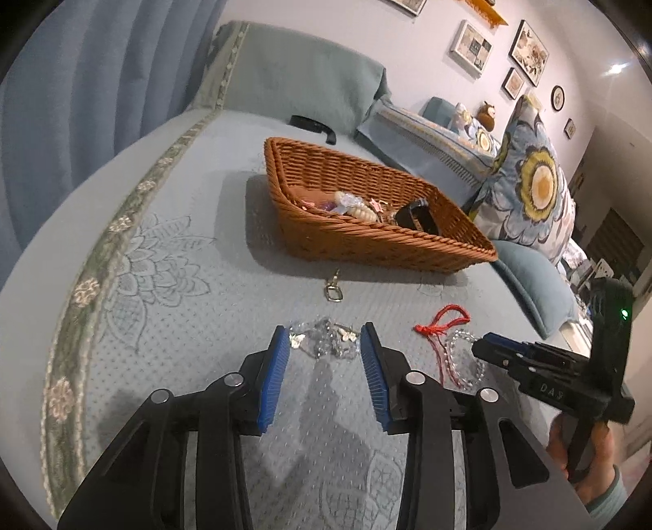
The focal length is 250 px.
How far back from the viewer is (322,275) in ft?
0.715

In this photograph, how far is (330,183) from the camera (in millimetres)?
327

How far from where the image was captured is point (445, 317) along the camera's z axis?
9.17 inches

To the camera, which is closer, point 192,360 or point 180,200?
point 192,360

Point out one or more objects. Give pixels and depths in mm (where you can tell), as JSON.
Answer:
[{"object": "small metal clasp", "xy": [334, 290], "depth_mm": 208}, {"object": "basket", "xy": [367, 245]}, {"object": "black strap", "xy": [312, 122], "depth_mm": 869}]

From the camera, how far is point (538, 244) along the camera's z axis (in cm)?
47.7

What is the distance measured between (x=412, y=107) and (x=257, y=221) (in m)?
1.431

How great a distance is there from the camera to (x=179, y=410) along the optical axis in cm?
6.2

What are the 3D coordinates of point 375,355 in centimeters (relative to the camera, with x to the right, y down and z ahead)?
(2.0, 3.4, 9.5)

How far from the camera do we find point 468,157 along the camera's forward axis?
1.823ft

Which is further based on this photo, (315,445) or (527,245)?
(527,245)

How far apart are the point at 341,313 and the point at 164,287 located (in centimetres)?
13.5

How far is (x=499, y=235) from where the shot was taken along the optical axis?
460 mm

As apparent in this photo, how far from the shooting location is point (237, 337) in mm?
147

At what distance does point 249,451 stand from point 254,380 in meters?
0.057

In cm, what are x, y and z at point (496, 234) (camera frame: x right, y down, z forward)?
(38.1, -7.9, 46.1)

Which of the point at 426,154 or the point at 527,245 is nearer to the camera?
the point at 527,245

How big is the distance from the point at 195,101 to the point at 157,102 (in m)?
0.324
